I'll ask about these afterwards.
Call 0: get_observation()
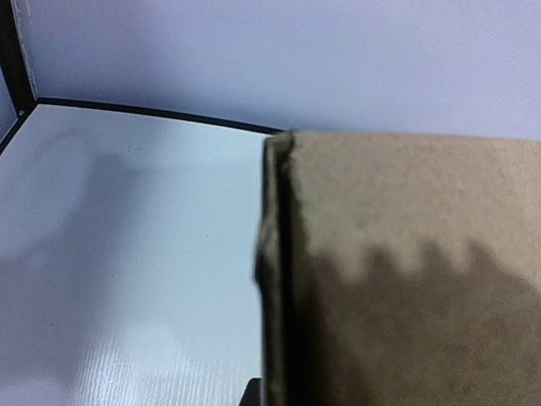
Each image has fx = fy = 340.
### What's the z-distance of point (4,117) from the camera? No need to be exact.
About 43 centimeters.

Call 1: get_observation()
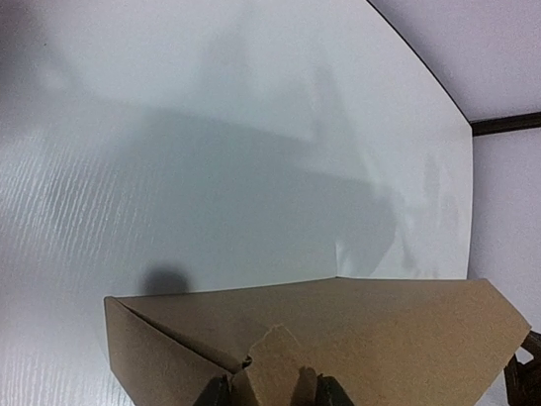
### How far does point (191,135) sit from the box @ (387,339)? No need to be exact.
About 22 centimeters.

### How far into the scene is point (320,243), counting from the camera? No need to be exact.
About 38 centimeters.

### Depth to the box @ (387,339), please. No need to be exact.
About 13 centimeters.

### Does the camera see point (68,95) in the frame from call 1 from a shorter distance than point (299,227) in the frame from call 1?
Yep.

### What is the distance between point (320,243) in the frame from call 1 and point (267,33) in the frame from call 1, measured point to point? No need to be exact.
About 24 centimeters.

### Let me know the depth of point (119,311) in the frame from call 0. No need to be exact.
About 29 centimeters.

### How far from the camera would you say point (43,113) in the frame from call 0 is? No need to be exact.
About 43 centimeters.

